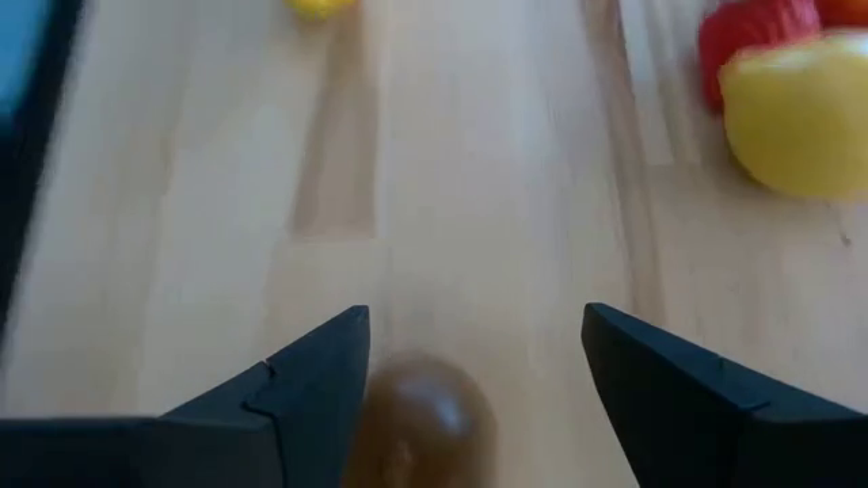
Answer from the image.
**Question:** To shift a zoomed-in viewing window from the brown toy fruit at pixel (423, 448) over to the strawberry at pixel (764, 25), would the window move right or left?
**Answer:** right

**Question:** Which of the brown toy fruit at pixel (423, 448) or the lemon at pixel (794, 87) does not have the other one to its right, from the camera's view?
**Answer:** the lemon

